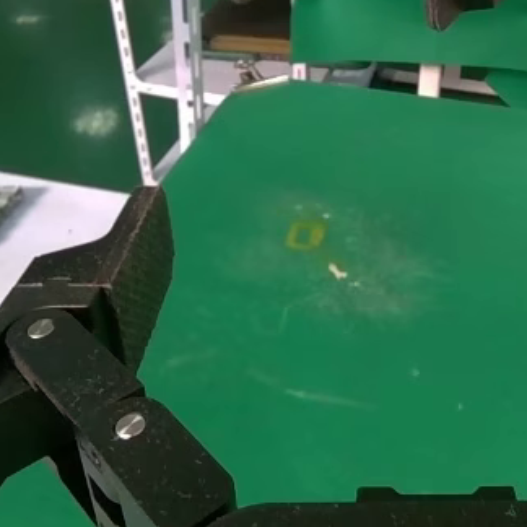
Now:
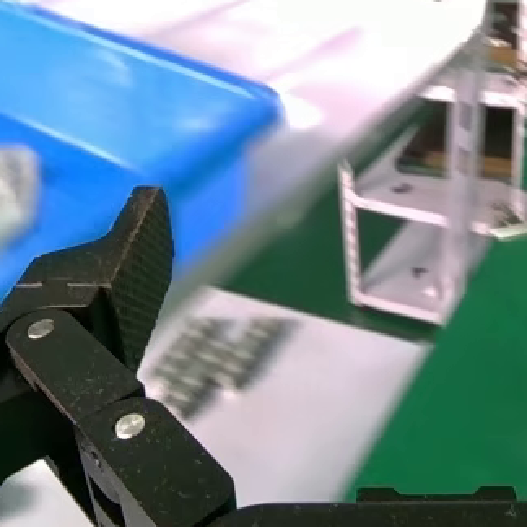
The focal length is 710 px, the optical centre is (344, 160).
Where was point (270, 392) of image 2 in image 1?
[5, 255]
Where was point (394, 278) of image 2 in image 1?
hidden
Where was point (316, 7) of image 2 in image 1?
out of view
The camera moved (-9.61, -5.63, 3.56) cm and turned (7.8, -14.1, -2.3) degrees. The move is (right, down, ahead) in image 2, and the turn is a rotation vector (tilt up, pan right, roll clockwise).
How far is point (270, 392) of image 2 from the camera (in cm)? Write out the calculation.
Match in image 1: (5, 255)
Lens distortion: small
With the camera's turn undone = (5, 255) rotated by (-7.8, 14.1, 2.3) degrees = (190, 335)
Disparity in x = 190 - 270 = -80 px
Pixels from centre = 190 - 344 = -154 px
Depth = (focal length * move right - pixels from centre * move ahead) / disparity = (710 * (-9.61) - (-154) * 3.56) / (-80) = (-6823.1 - (-548.24)) / (-80) = -6274.86 / (-80) = 78.4 cm
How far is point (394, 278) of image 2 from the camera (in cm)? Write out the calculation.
Match in image 1: hidden, so can't triangulate
Depth ~ 218.9 cm
